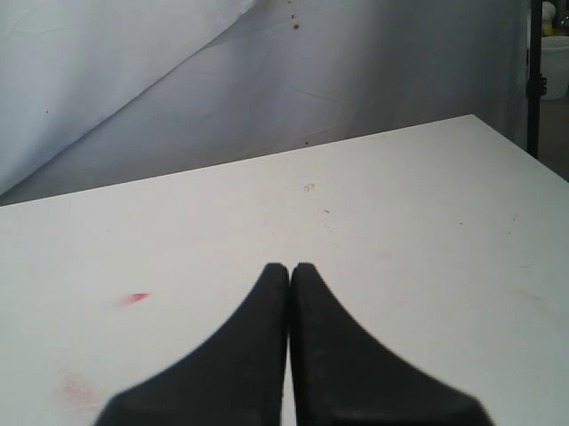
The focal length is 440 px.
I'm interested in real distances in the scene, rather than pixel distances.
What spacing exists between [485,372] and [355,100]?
2.295 feet

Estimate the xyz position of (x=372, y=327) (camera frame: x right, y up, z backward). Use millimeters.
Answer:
(73, -109, -362)

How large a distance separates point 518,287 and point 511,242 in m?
0.062

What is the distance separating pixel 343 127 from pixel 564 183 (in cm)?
51.6

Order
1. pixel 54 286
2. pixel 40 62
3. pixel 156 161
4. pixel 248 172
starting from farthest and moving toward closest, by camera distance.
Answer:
pixel 156 161 → pixel 40 62 → pixel 248 172 → pixel 54 286

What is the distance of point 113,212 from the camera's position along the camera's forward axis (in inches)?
24.57

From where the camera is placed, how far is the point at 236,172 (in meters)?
0.669

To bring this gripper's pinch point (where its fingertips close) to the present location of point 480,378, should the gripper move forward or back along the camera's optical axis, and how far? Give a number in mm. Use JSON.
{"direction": "forward", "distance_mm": 187}

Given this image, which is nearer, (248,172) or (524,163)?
(524,163)

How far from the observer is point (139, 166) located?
0.971 metres

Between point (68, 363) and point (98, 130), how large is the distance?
2.090ft

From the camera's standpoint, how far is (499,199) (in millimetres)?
488

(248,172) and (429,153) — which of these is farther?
(248,172)

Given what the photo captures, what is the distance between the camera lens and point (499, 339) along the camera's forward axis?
0.332 metres

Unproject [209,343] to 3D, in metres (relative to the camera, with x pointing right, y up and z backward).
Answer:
(-0.013, -0.025, -0.075)

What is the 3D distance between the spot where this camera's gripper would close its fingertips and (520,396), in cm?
25.2

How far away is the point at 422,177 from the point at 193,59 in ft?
1.748

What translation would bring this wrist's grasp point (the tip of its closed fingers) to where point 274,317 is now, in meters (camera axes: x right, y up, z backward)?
(-0.003, 0.010, 0.034)

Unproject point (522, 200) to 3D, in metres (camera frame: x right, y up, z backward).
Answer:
(0.259, -0.005, -0.479)

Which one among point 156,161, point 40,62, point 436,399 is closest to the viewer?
point 436,399

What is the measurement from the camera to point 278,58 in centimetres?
88.1

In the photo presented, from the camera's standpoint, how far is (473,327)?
1.132 ft

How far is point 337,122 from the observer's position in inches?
37.46

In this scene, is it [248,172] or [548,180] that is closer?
[548,180]

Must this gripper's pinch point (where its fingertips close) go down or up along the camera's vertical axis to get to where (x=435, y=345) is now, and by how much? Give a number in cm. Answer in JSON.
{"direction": "down", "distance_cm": 8.1}

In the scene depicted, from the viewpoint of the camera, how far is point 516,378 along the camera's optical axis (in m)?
0.303

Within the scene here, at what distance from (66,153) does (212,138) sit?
1.025 feet
